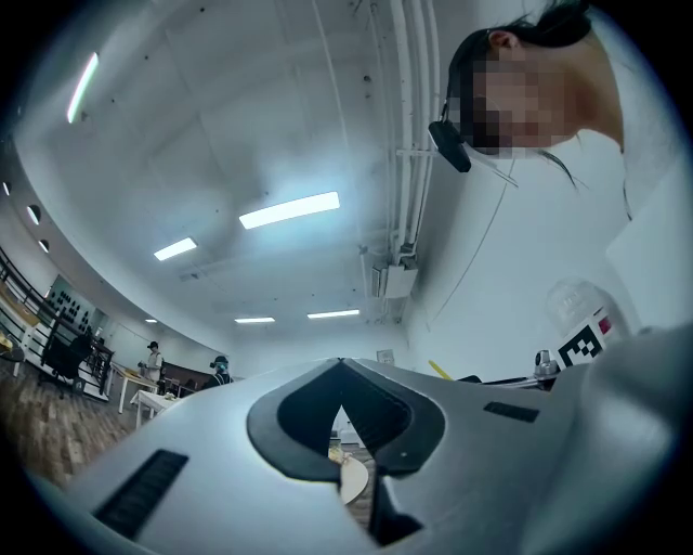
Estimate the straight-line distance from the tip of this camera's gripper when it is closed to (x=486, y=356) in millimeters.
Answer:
2092

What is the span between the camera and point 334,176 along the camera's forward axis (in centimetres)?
218.4

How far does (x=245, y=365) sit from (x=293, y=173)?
577.5 centimetres

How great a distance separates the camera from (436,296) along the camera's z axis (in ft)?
8.150

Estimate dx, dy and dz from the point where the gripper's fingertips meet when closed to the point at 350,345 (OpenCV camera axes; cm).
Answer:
(15.1, 198.4, 453.4)

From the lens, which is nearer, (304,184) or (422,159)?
(422,159)

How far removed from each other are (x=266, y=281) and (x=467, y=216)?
3.979 m

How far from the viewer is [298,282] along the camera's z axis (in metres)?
3.802

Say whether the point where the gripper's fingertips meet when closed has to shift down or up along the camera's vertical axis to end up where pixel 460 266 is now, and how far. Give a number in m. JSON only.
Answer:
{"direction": "up", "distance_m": 0.187}

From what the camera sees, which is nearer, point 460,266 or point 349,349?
point 460,266

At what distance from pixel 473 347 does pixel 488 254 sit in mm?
1108

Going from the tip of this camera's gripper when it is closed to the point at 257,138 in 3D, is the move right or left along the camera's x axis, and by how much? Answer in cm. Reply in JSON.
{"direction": "left", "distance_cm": 120.3}

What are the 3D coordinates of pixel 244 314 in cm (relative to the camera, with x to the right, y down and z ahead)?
(-334.2, 126.1, 484.9)

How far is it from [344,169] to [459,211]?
1642mm

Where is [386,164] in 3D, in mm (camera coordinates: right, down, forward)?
(585, -1608, 2020)

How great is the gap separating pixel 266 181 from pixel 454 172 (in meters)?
2.557

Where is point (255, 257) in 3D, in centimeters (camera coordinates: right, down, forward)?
(-180.9, -39.3, 303.3)

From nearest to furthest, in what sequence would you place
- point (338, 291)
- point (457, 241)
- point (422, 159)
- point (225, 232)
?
point (422, 159)
point (457, 241)
point (225, 232)
point (338, 291)

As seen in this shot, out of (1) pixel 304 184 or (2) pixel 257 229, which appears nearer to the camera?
(1) pixel 304 184

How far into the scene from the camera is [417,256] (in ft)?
10.169

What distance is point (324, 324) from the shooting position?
5.123m

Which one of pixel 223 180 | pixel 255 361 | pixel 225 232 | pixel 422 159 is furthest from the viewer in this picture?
pixel 255 361

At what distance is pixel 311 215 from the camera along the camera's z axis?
2635 millimetres

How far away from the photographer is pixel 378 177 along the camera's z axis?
2.212m

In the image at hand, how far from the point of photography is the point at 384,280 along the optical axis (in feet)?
9.646

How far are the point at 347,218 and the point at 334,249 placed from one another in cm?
63.1

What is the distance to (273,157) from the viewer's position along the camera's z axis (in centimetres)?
190.2
